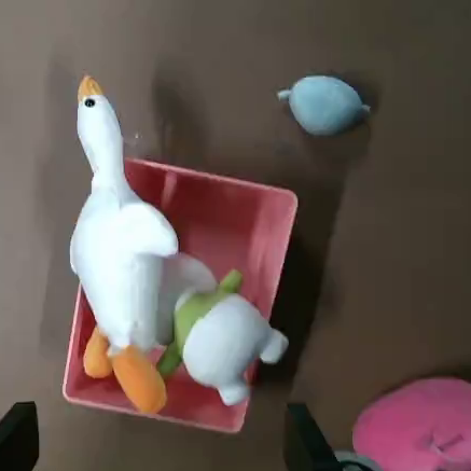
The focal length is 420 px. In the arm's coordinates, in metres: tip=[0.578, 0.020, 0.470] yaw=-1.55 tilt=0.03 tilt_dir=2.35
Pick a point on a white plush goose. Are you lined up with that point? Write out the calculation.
White plush goose: pixel (122, 241)
Spot straight below the gripper: (189, 258)
Gap right in the image ≈ -0.066 m
Gap up in the image ≈ 0.035 m
Image right, in the arm's axes = (cos(yaw), sin(yaw)) = (cos(-1.55), sin(-1.55)) = (0.021, -1.000)
Image up, in the arm's axes = (-sin(yaw), cos(yaw)) = (1.000, 0.021)
Move = gap right × image right + gap up × image up = -0.066 × (0.021, -1.000) + 0.035 × (1.000, 0.021) = (0.034, 0.067) m
New position = tip + move = (0.578, 0.020) + (0.034, 0.067) = (0.612, 0.087) m
Length of the move = √(0.034² + 0.067²) = 0.075 m
Lined up (within 0.02 m)? 0.075 ≥ 0.02, so no
